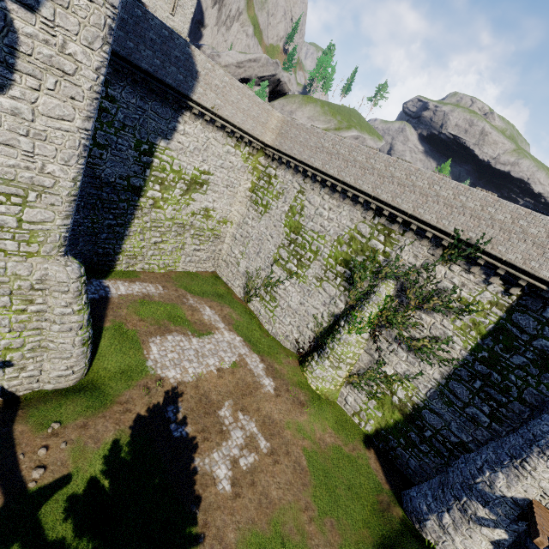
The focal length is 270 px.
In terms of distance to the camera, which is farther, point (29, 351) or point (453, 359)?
point (453, 359)

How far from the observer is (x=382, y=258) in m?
18.4

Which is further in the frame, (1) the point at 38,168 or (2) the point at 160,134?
(2) the point at 160,134

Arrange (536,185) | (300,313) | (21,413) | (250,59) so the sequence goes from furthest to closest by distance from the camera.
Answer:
(536,185), (250,59), (300,313), (21,413)

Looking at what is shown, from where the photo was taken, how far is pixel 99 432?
11.3 metres

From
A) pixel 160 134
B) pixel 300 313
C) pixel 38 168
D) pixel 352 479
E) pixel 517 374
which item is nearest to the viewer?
pixel 38 168

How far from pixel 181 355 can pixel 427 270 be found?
1577 centimetres

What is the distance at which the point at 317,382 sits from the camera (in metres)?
19.7

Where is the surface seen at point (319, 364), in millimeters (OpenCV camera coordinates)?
(3245, 6460, 19781)

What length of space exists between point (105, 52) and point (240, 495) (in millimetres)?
17585

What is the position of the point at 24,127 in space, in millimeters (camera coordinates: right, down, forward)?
(-7508, -4417, 8242)

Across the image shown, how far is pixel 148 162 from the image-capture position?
19.0 m

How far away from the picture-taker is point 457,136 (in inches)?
3049

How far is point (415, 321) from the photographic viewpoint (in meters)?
17.1

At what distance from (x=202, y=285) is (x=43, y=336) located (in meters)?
13.7

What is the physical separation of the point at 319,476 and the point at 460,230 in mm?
15677

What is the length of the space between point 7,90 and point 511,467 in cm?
2275

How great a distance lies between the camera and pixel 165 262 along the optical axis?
77.1ft

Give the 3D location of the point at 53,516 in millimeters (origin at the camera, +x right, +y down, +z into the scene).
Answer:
(-7217, 7918, 8969)

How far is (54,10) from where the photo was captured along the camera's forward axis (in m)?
7.38

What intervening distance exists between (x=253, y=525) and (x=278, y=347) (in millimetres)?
11030

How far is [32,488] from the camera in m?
9.09
